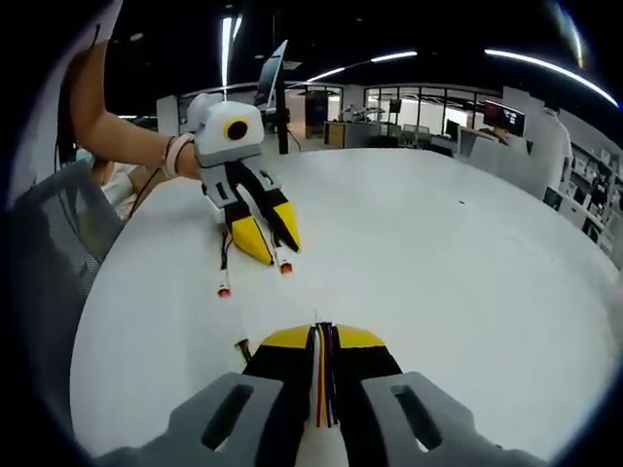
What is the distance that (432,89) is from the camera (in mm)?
3739

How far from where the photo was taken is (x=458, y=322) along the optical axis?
122mm

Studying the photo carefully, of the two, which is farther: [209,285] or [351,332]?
[209,285]

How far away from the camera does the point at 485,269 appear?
166mm

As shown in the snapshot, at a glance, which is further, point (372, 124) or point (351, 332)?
point (372, 124)

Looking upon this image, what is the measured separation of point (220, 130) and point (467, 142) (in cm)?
203.6

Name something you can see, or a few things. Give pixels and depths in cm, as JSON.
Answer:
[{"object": "orange-tipped plug", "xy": [284, 266], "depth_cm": 18.1}]

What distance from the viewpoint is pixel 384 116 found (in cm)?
454.1

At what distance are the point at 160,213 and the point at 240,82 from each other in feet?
21.109

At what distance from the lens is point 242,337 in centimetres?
12.1

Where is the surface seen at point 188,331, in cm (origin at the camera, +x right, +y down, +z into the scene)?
(-9.5, 6.9, 11.9)

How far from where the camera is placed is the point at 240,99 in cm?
470.3

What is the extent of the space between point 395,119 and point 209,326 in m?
5.641

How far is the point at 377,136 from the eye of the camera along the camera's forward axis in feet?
13.788

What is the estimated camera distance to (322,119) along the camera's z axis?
209.37 inches

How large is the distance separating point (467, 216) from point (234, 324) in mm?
350

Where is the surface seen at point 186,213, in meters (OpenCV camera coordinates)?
(-0.212, -0.039, 0.283)

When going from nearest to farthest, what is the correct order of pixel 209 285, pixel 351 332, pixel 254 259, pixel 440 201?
pixel 351 332 < pixel 209 285 < pixel 254 259 < pixel 440 201
